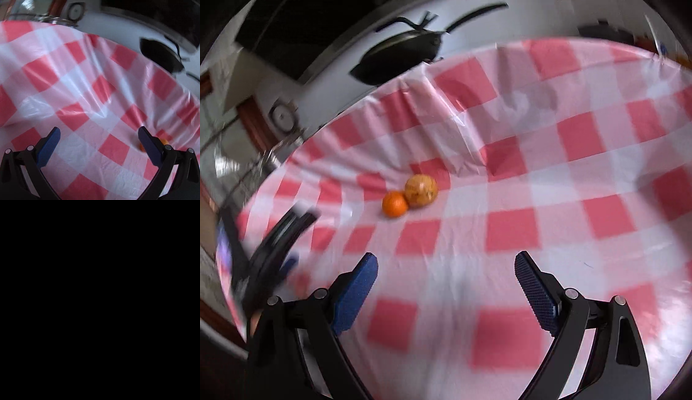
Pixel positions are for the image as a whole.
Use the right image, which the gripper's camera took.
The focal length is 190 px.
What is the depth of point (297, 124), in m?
0.828
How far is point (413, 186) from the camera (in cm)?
25.2
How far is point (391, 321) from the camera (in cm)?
16.0
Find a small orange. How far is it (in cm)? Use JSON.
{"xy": [394, 203], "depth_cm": 26.1}
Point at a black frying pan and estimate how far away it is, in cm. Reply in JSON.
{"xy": [403, 50], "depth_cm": 35.2}
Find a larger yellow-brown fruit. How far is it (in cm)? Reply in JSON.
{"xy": [421, 190], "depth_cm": 25.0}
